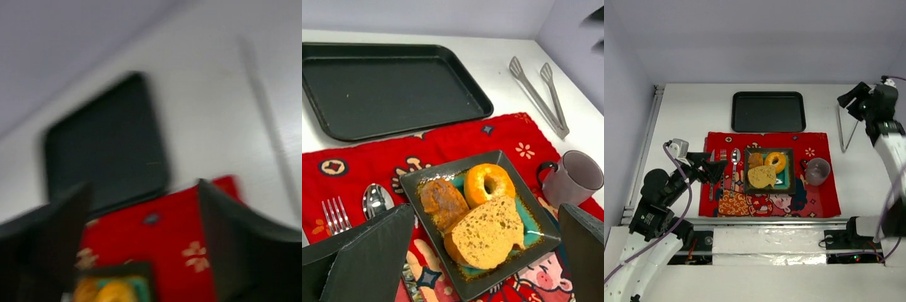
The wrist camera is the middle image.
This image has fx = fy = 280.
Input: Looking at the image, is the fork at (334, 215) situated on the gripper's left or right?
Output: The fork at (334, 215)? left.
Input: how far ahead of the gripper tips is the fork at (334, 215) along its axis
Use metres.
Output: 0.110 metres in the pointing direction.
